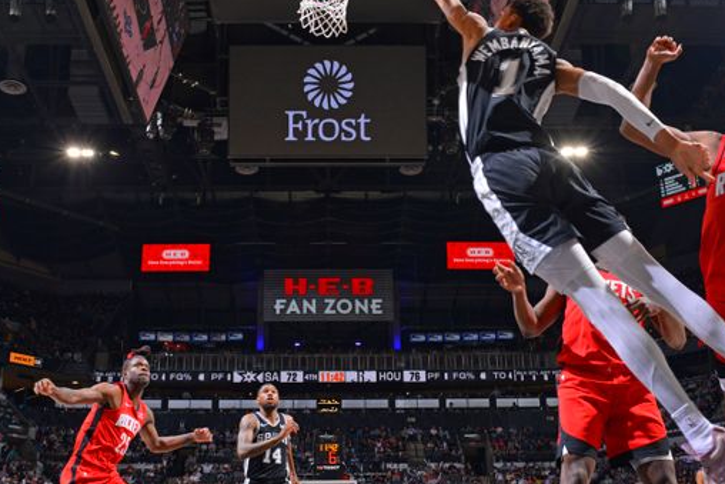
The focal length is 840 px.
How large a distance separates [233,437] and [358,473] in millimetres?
5675

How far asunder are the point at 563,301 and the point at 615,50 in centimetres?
1650

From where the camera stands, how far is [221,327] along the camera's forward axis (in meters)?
37.3

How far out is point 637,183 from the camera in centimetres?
3089

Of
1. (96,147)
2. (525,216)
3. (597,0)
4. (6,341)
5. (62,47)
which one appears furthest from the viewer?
(6,341)

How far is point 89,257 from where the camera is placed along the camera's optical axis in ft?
118

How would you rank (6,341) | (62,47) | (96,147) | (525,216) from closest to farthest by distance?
(525,216), (62,47), (96,147), (6,341)

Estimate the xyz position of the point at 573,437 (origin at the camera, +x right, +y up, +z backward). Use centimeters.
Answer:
(125, -116, -500)

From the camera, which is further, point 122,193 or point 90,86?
point 122,193

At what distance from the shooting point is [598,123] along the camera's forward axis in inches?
863

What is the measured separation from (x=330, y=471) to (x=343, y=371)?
8501 mm

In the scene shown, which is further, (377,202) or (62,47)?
(377,202)

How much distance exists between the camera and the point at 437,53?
1991 cm

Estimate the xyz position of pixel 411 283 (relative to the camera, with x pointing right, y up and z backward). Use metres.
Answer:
(2.17, -1.84, -37.13)

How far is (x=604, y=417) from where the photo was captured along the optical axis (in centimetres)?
514

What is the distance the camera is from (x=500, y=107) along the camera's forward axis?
13.0 ft

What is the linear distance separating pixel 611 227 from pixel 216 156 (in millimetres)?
22195

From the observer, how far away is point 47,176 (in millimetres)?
29840

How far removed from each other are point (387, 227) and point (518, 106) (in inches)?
1162

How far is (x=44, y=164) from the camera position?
94.7 ft

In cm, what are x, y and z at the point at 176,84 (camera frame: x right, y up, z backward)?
(-477, 402, -2137)

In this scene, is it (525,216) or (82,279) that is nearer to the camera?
(525,216)

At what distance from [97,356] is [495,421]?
16.7 meters
